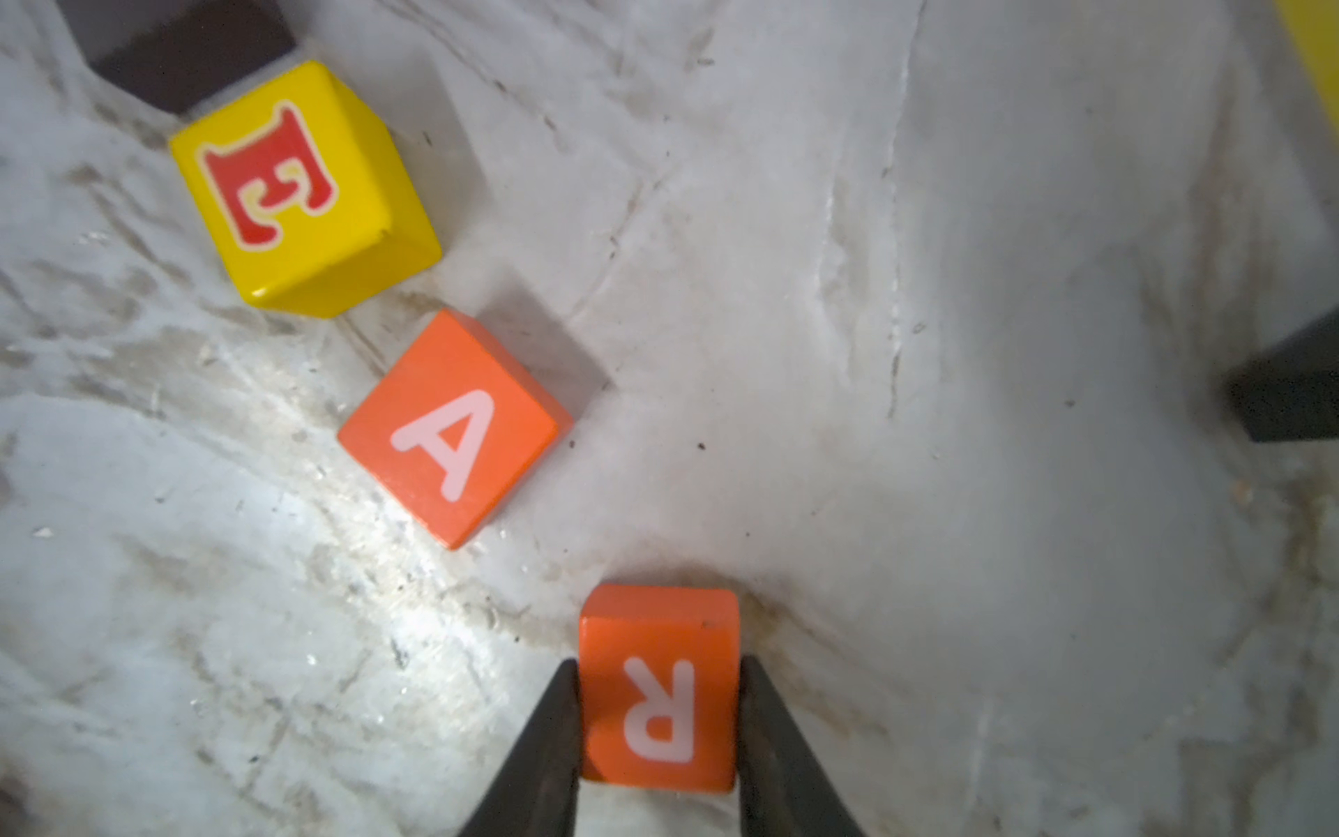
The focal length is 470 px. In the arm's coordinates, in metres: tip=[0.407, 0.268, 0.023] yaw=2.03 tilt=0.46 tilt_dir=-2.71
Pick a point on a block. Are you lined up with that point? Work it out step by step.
Block: pixel (657, 658)
Going straight down, the gripper lands at: (662, 683)
Gap right in the image ≈ -0.001 m
Gap up in the image ≈ 0.009 m
Image right, in the arm's axes = (cos(yaw), sin(yaw)) = (cos(2.03), sin(2.03)) = (-0.443, 0.896)
Image up, in the arm's axes = (-sin(yaw), cos(yaw)) = (-0.896, -0.443)
Move = gap right · image right + gap up · image up = -0.001 · (-0.443, 0.896) + 0.009 · (-0.896, -0.443) = (-0.008, -0.005) m
New position = tip + move = (0.407, 0.268) + (-0.008, -0.005) = (0.399, 0.263) m
Distance to move = √((-0.008)² + (-0.005)²) = 0.009 m
Lined up (within 0.02 m)? 0.009 < 0.02, so yes
